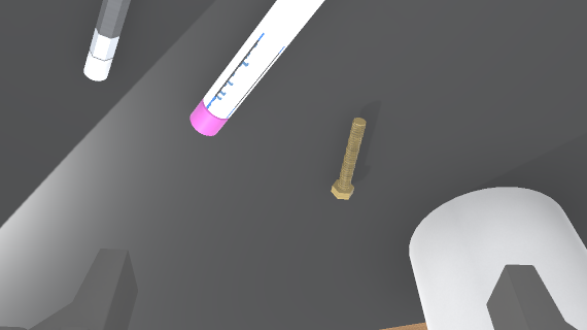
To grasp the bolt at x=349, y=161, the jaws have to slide right.
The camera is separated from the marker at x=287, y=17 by 18.9 cm.
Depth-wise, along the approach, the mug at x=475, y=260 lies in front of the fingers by 6.4 cm.
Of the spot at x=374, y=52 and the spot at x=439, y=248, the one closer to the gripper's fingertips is the spot at x=374, y=52.
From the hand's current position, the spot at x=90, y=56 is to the left.
